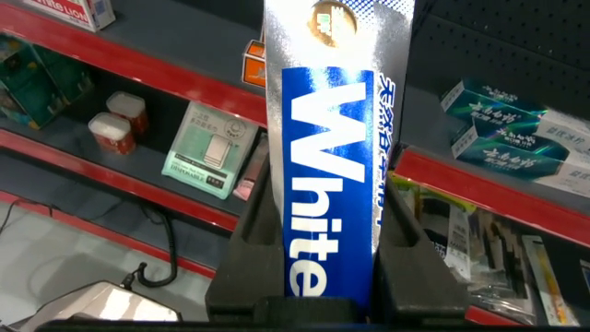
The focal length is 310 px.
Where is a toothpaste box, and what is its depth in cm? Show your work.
Location: (531, 158)
Edge pixels: (518, 177), (530, 135)
Span in pixels = sqrt((530 - 518)^2 + (177 - 135)^2) = 44 px
True span ≈ 5.8 cm
Distance = focal length * true span / span in pixels = 310 * 5.8 / 44 = 40.9 cm
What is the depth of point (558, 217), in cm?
41.1
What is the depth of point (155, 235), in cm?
104.2
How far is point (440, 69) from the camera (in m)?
0.543
